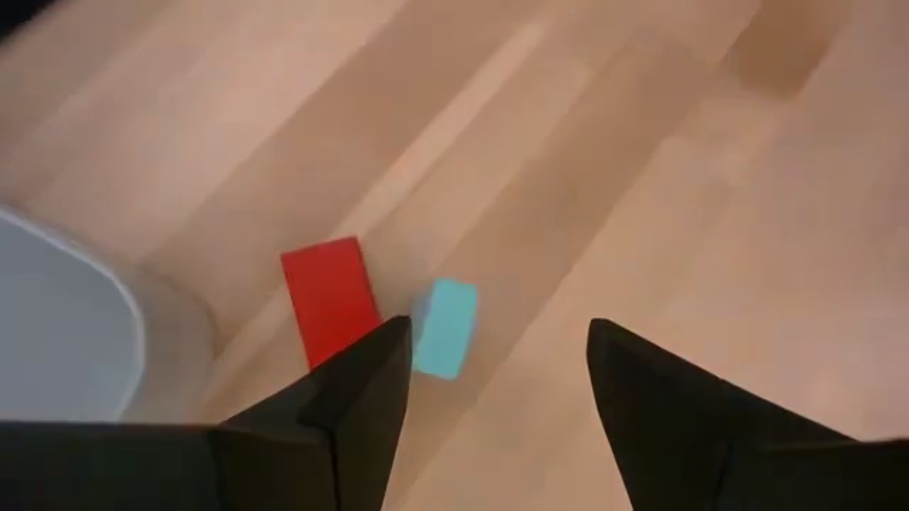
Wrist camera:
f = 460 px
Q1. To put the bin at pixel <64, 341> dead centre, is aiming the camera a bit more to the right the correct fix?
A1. no

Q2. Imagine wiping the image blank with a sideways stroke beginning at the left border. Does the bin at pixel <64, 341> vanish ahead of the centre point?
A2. yes

